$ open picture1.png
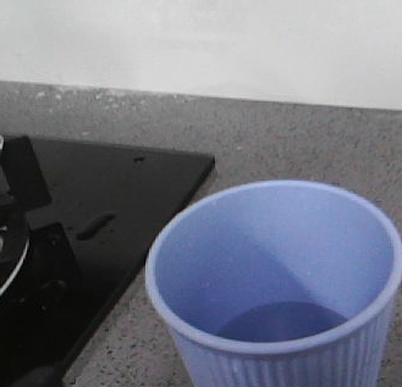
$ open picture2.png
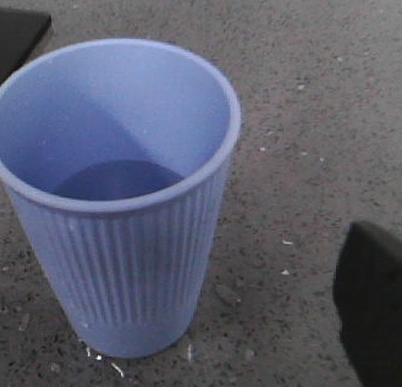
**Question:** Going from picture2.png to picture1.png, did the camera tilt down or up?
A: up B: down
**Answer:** A

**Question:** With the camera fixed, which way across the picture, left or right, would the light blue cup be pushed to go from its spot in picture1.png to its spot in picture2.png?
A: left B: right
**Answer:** A

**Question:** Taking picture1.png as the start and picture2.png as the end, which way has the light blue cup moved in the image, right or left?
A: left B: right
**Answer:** A

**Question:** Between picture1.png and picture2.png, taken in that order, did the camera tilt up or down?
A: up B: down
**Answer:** B

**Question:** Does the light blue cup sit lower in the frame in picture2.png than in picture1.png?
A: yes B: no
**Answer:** B

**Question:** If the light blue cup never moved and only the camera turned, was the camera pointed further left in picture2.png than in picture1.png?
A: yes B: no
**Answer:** B

